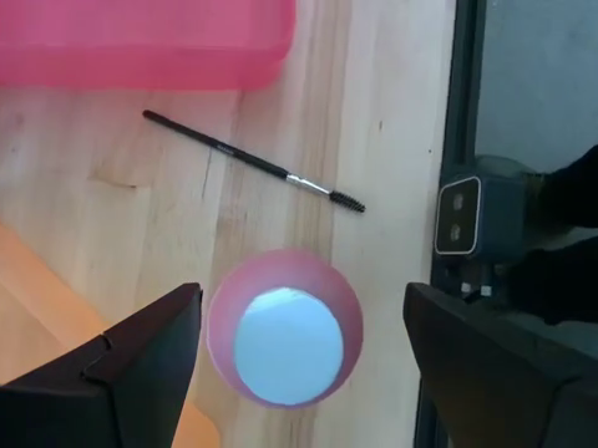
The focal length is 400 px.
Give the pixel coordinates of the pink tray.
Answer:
(80, 45)

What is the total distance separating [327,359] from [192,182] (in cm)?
18.7

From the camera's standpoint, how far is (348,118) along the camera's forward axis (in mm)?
276

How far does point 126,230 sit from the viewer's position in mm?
256

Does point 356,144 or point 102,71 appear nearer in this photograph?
point 102,71

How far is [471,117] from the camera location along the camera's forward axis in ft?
0.92

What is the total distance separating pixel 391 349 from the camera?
0.26m

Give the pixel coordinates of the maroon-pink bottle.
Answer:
[284,329]

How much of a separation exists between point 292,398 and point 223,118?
0.683 ft

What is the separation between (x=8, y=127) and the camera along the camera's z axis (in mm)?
257

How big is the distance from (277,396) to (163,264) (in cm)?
17.5

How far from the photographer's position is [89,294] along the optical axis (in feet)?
0.82

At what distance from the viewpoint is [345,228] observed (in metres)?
0.27

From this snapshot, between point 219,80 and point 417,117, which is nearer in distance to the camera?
point 219,80

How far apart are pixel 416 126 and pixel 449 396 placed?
0.725ft

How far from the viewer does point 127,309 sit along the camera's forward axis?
0.826 ft

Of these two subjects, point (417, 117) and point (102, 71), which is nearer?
point (102, 71)

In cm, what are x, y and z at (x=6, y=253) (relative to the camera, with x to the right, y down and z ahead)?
(-19.2, 1.9, 24.9)

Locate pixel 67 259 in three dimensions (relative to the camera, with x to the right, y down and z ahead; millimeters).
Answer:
(-151, 23, 252)
